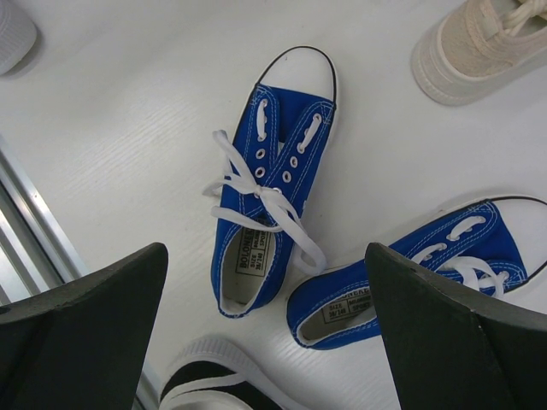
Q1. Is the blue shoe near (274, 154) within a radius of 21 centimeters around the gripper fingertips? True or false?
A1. True.

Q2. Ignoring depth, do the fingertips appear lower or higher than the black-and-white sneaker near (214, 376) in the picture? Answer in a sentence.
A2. In the picture, the fingertips appear higher than the black-and-white sneaker near (214, 376).

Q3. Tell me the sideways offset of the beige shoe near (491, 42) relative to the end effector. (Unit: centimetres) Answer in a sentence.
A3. That's 17.5 centimeters to the right.

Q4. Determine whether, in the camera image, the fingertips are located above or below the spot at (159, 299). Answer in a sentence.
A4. The fingertips appear above the spot at (159, 299) in the camera image.

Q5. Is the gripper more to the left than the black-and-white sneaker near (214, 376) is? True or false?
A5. False.

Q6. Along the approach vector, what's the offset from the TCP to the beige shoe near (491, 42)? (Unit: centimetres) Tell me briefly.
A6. Around 18.5 centimeters forward.

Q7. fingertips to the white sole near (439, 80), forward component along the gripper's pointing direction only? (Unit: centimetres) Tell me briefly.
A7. Still 20.8 centimeters.

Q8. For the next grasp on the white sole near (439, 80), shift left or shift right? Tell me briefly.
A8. Right, as far as I can tell.

